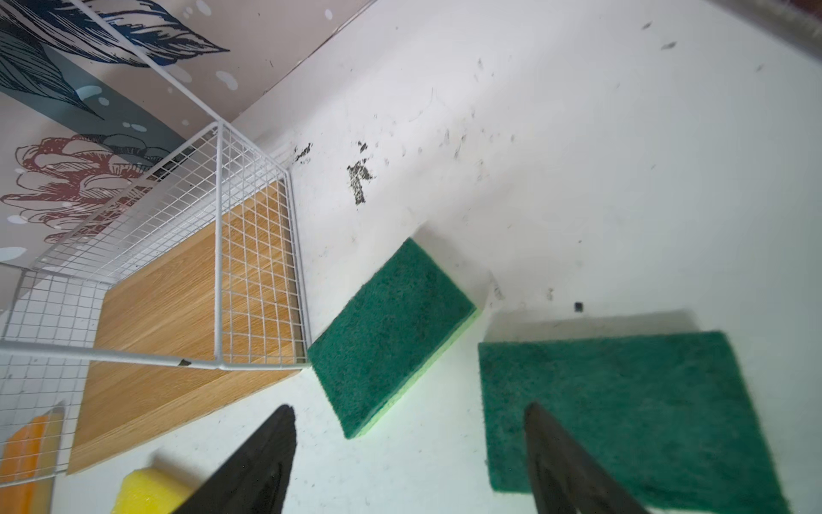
In the wrist camera, up or down from the end effector centerline, how far is the yellow sponge seen at [152, 493]?
a. up: 17.9cm
b. down: 17.9cm
Answer:
b
How far must the jaws travel forward to reach the level of the yellow sponge seen at [152, 493]?
a. 12.8cm
b. 6.6cm
Answer:
b
Quick one: fingertip distance to the dark green scrubbing sponge seen at [649, 398]?
a. 12.0cm
b. 7.0cm
Answer:
a
how far left or right do the fingers have to go to be in line with the yellow sponge seen at [152, 493]
a. right: 20.6cm
b. left: 20.6cm
Answer:
b
